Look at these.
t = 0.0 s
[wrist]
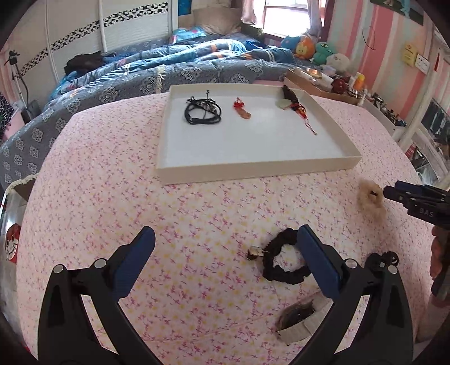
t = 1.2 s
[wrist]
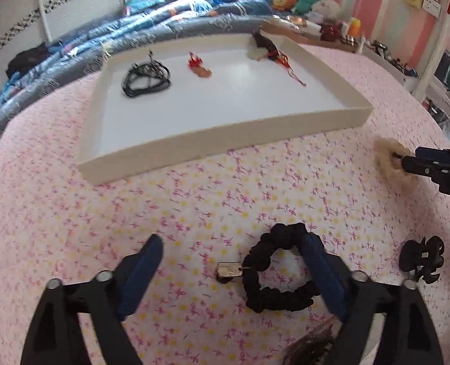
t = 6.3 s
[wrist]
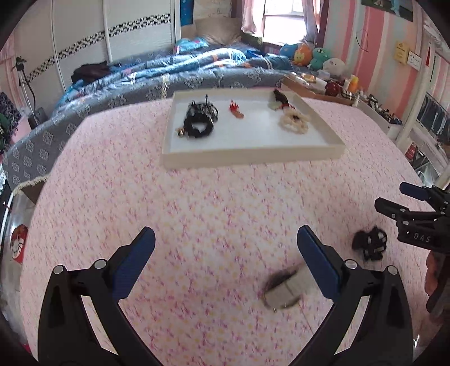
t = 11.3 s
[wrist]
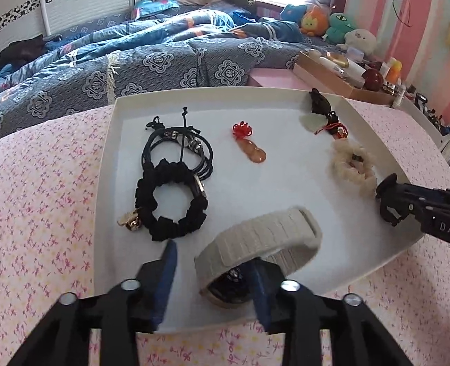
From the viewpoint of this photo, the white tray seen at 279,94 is twenty-seven centimetres away.
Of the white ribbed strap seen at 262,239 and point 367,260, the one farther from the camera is point 367,260.
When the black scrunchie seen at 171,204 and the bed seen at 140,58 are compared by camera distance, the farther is the bed.
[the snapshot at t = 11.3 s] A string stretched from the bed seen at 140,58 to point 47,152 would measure thirty-nine centimetres.
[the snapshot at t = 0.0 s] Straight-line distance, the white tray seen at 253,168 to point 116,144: twenty-three centimetres.
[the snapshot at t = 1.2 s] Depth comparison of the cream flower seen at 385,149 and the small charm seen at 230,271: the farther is the cream flower.
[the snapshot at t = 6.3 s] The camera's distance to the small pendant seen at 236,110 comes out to thirty-seven centimetres.
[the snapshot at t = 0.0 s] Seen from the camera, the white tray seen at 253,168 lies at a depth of twenty-one centimetres.
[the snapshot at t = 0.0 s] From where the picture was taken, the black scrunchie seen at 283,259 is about seventeen centimetres away.
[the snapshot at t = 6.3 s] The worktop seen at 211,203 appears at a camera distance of twenty-two centimetres.
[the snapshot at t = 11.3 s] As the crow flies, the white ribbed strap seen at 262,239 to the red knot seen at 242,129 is sixteen centimetres.
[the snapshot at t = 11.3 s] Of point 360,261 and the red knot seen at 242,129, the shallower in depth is point 360,261.
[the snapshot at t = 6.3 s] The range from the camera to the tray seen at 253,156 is twenty-six centimetres.
